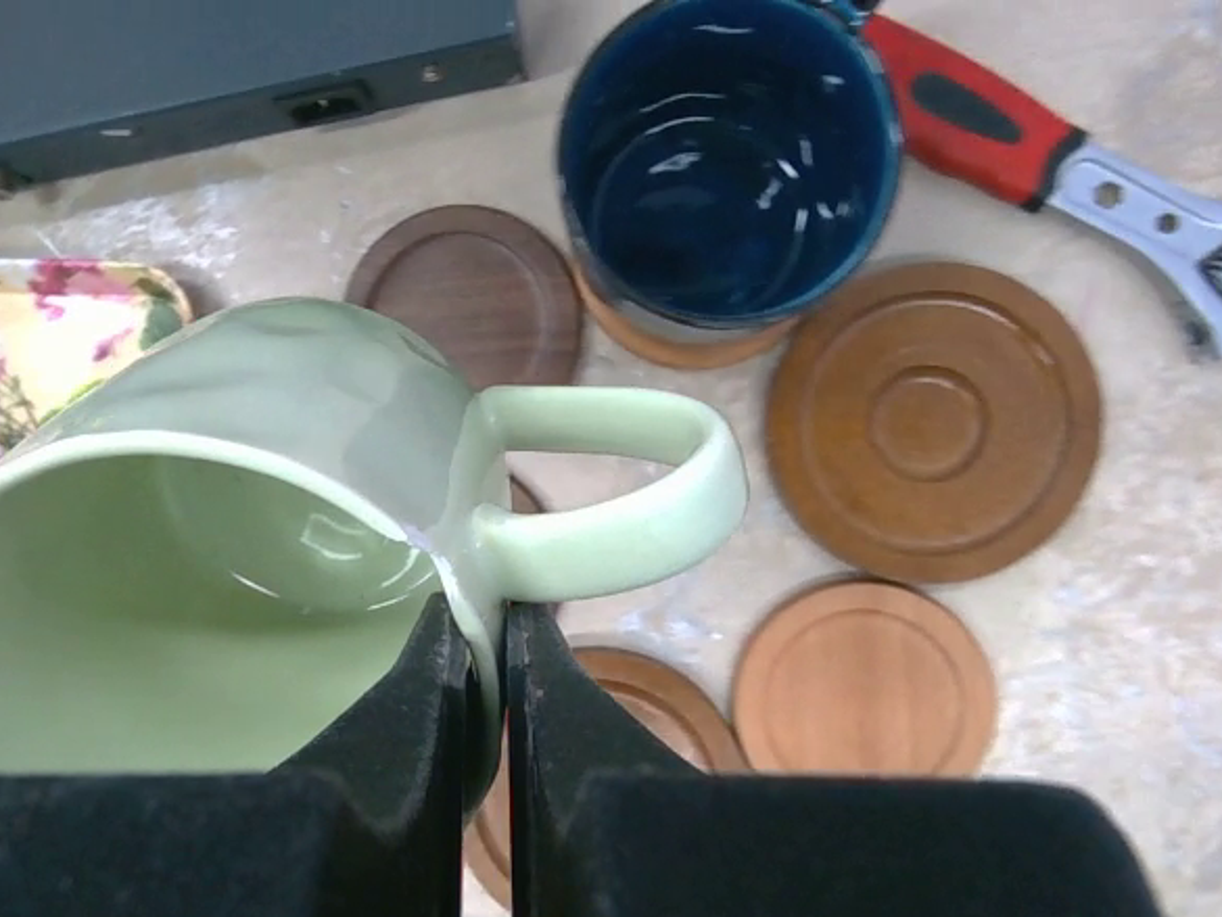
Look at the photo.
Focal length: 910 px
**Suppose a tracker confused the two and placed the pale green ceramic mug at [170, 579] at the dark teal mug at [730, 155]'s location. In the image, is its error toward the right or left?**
Right.

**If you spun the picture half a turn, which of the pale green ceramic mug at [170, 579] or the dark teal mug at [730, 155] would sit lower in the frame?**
The dark teal mug.

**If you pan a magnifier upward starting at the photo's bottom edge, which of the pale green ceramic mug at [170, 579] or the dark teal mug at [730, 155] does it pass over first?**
The pale green ceramic mug.

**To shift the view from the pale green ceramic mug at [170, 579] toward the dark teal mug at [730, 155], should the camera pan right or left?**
Right.

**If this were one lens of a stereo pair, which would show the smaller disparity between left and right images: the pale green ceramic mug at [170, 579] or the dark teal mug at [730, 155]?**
The dark teal mug.

